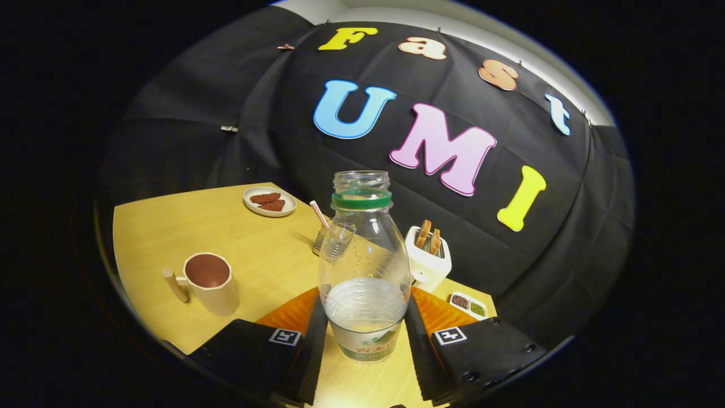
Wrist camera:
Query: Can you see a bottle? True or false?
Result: true
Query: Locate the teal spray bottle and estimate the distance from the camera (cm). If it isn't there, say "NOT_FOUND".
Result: NOT_FOUND
